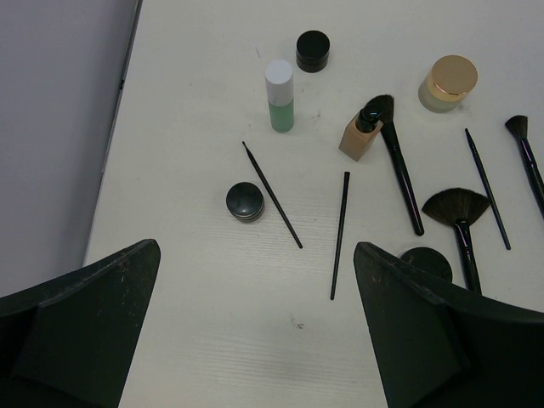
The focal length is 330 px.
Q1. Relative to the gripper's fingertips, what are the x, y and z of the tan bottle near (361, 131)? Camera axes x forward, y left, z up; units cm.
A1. (21.9, -10.9, 10.3)

